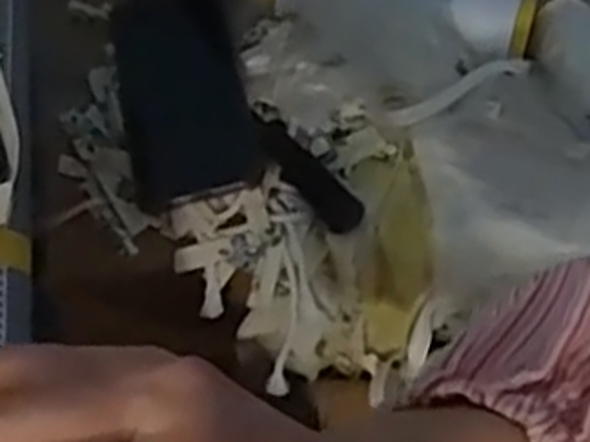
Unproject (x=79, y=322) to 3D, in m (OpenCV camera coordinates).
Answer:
(-0.130, 0.061, 0.657)

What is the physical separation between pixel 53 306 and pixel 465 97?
0.29 meters

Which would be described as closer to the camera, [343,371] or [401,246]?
[401,246]

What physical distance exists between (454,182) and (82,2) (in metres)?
0.29

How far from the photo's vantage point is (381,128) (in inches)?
26.73

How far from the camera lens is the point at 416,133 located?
67.6 cm

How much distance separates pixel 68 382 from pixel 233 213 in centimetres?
42.6

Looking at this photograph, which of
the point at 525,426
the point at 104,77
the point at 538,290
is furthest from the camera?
the point at 104,77

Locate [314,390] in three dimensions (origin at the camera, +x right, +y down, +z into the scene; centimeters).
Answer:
(1.3, 11.8, 77.9)

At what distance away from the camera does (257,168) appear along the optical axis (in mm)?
686

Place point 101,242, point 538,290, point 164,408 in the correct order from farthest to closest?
point 101,242, point 538,290, point 164,408

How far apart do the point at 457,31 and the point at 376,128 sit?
0.08 metres

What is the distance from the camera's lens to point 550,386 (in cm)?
31.0

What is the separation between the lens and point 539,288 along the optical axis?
0.37 meters

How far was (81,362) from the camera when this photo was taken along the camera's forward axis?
0.24 metres

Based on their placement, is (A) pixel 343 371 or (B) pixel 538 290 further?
(A) pixel 343 371

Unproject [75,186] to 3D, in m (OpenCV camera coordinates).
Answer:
(-0.137, -0.021, 0.680)

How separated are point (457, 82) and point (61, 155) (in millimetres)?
254

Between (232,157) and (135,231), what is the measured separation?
84 mm

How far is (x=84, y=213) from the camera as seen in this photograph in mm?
666

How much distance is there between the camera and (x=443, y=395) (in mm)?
317

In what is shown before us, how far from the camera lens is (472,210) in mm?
678

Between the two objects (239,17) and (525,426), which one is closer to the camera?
(525,426)
